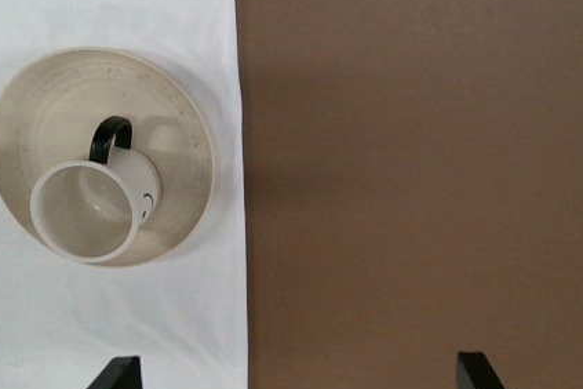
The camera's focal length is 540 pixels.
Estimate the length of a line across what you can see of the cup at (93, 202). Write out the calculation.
Actual span ≈ 12.0 cm
Edges: (46, 244), (146, 157)
Apparent span = sqrt((146 - 46)^2 + (244 - 157)^2) = 133 px
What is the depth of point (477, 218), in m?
0.56
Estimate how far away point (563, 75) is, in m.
0.53
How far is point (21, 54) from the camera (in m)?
0.53
